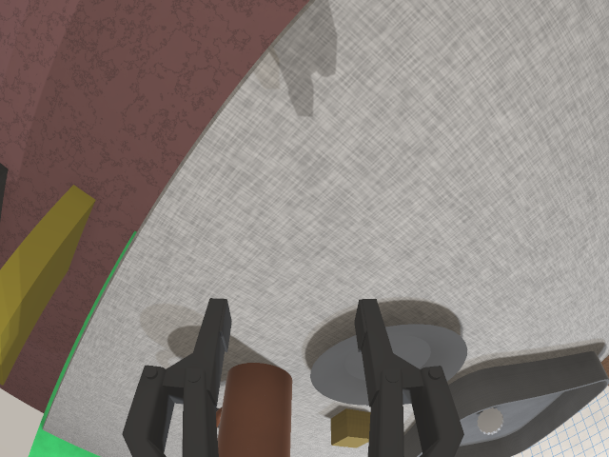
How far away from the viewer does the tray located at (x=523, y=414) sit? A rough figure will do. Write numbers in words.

Four hundred forty-two millimetres

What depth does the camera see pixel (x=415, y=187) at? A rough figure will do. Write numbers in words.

One hundred ninety-eight millimetres

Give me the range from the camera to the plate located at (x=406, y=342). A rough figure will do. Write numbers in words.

Two hundred eighty-five millimetres

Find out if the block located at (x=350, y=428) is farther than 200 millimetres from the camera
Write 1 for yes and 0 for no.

1

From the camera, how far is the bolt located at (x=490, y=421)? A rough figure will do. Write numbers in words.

Three hundred eighty-five millimetres

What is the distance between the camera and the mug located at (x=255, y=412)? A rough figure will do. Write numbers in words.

Two hundred sixty-nine millimetres

